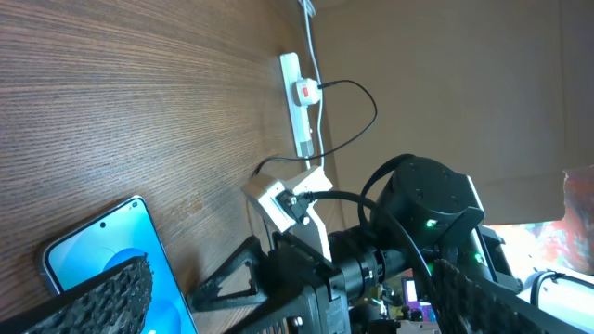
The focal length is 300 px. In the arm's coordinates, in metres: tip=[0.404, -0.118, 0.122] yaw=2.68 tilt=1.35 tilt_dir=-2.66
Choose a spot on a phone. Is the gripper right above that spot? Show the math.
Phone: at (116, 237)
Where the gripper would land: (14, 283)
Error right in the image ~ 0.040 m
Error up in the image ~ 0.030 m
Image right, in the arm's axes = (cos(yaw), sin(yaw)) = (cos(2.68), sin(2.68)) = (-0.895, 0.445)
Image up, in the arm's axes = (-sin(yaw), cos(yaw)) = (-0.445, -0.895)
Move = error right * image right + error up * image up = 0.040 * (-0.895, 0.445) + 0.030 * (-0.445, -0.895) = (-0.049, -0.009) m
New position = tip + move = (0.404, -0.118) + (-0.049, -0.009) = (0.355, -0.127) m
Distance to move = sqrt((-0.049)**2 + (-0.009)**2) = 0.050 m
Lined up (within 0.02 m)? 0.050 >= 0.02, so no
